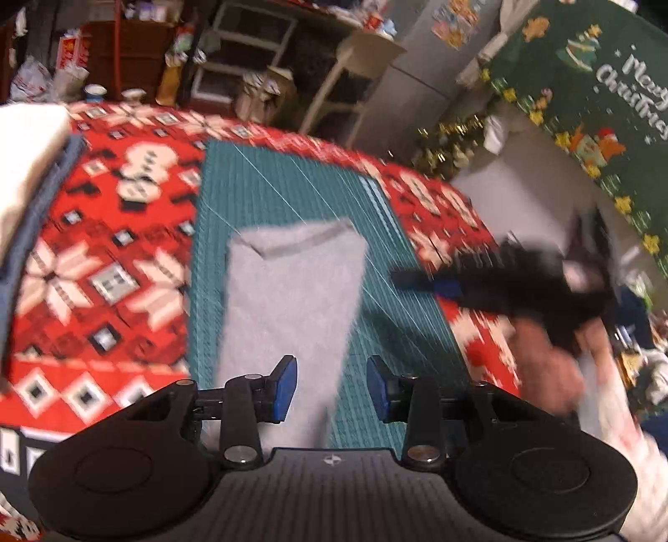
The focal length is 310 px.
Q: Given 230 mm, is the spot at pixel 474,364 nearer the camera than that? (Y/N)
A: N.
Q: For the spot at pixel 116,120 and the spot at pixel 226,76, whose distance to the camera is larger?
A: spot at pixel 226,76
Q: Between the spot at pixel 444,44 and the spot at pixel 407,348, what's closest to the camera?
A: spot at pixel 407,348
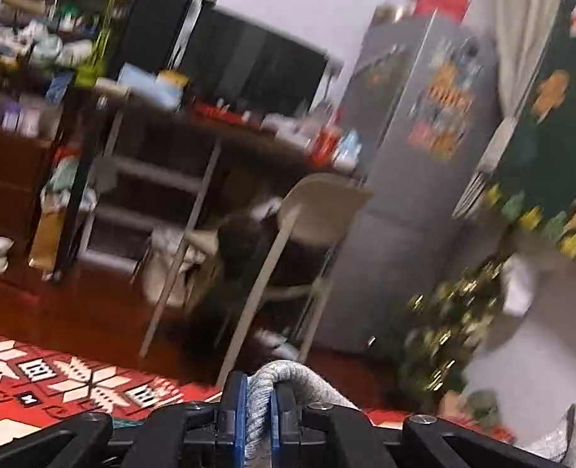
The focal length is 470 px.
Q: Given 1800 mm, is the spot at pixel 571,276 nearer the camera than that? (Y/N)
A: Y.
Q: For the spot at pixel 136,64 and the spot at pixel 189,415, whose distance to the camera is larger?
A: spot at pixel 136,64
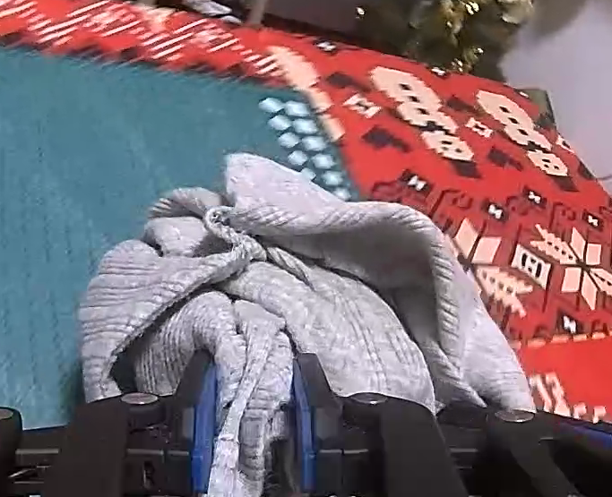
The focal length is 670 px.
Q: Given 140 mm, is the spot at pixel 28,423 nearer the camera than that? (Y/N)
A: N.
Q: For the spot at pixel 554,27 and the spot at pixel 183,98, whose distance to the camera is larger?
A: spot at pixel 554,27
